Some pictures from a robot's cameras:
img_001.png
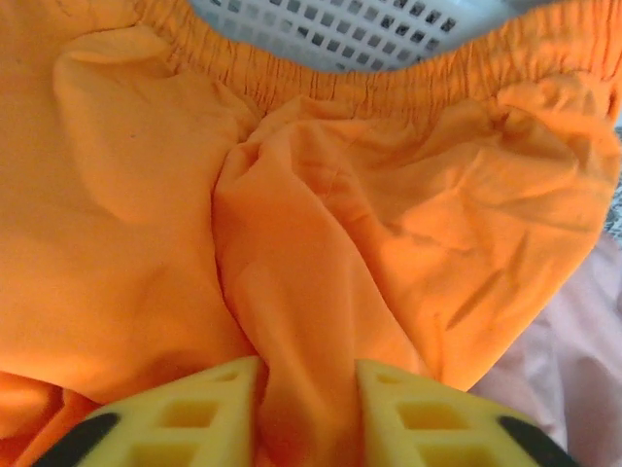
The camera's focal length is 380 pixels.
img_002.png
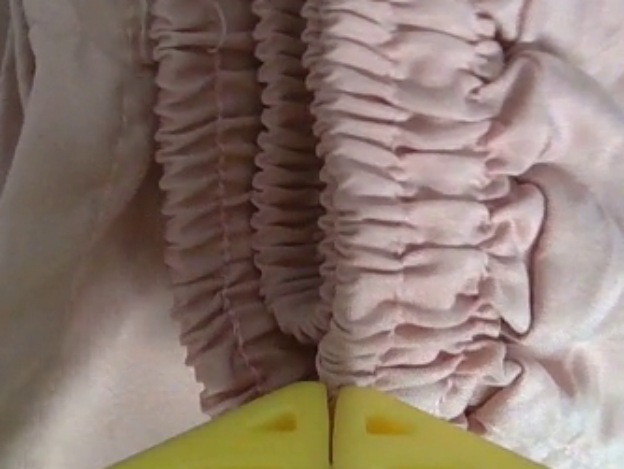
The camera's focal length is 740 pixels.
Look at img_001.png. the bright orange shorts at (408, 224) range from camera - 15 cm
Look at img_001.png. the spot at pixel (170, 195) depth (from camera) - 12 cm
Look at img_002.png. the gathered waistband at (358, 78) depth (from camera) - 10 cm
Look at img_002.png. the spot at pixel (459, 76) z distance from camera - 11 cm
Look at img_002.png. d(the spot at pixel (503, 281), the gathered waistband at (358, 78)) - 4 cm
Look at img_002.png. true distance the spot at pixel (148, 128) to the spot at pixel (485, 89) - 5 cm
